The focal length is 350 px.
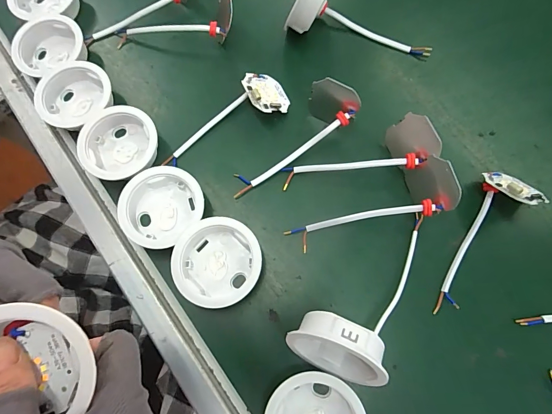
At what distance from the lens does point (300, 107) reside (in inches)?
13.70

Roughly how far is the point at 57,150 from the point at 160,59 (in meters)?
0.142

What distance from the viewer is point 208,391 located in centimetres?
27.0

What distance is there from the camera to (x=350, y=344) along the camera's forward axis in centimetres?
22.2

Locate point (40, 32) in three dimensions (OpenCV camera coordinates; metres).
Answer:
(-0.250, -0.186, 0.368)

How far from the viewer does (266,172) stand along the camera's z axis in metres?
0.321

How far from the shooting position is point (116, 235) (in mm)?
307

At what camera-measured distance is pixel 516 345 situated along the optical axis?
0.904 feet

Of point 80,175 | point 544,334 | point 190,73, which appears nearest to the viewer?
point 544,334

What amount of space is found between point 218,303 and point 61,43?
1.108ft

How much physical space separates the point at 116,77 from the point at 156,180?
0.478 feet

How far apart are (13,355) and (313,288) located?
20.4 cm

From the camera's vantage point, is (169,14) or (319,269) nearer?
(319,269)

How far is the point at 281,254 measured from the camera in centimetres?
30.5

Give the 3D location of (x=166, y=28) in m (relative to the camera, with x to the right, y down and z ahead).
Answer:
(-0.113, -0.184, 0.358)

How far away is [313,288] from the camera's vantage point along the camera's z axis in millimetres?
295

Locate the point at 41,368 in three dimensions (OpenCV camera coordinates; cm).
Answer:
(-11.9, 8.2, 17.5)

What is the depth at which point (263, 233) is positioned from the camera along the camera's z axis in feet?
1.017

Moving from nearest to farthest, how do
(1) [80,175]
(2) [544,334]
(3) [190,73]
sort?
(2) [544,334] < (1) [80,175] < (3) [190,73]

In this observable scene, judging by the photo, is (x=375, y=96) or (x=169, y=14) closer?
(x=375, y=96)

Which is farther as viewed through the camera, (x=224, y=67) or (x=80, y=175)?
(x=224, y=67)

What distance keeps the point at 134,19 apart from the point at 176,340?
335 millimetres

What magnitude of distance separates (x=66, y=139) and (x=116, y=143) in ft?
0.176
